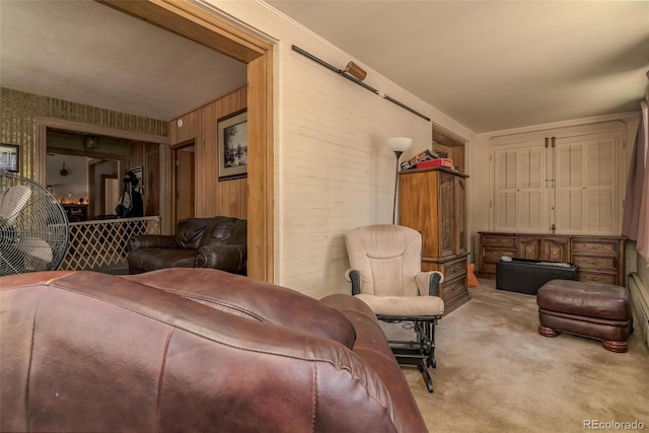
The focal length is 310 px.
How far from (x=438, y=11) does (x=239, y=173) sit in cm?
279

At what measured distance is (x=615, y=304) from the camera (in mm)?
2391

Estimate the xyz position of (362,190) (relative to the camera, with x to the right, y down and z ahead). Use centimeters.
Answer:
(38, -26, 310)

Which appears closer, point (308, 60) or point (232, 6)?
point (232, 6)

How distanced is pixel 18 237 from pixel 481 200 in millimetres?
5936

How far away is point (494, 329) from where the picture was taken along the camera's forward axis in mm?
2854

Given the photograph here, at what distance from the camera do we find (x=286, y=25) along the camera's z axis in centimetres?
230

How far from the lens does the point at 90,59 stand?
3127 millimetres

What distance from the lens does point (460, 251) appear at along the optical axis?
3664 mm

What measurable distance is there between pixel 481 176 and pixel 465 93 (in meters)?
2.27

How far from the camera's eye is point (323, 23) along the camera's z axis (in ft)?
7.79

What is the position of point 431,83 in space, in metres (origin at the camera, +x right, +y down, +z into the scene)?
(1.19, -1.48, 3.47)

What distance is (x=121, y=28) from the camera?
2.57 m

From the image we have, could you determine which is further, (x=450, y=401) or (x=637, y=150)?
(x=637, y=150)

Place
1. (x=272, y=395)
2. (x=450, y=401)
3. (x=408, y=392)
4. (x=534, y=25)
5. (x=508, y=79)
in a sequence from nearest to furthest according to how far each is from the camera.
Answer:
(x=272, y=395), (x=408, y=392), (x=450, y=401), (x=534, y=25), (x=508, y=79)

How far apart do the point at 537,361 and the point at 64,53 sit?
487 centimetres

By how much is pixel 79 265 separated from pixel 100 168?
14.1 feet

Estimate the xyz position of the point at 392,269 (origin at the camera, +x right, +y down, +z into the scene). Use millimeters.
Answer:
(560, 432, 2551)

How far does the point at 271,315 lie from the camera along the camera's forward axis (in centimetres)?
70

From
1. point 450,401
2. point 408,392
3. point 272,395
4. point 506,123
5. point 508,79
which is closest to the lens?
point 272,395

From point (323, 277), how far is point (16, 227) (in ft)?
6.25

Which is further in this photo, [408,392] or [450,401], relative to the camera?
[450,401]

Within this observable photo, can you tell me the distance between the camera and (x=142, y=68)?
3.31 m
